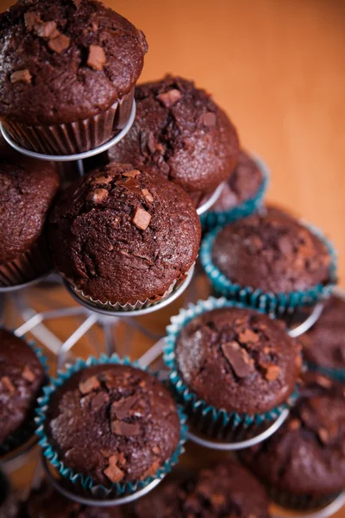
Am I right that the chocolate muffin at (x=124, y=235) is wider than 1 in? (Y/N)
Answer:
Y.
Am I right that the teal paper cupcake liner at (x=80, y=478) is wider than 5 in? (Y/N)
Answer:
N.
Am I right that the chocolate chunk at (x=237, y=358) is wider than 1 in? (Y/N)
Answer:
N.
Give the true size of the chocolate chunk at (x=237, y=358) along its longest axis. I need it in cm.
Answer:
~2.1 cm.
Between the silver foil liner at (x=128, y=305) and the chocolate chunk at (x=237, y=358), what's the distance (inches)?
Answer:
~3.0 in.
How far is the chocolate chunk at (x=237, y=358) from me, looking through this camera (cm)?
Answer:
~37.9 cm.
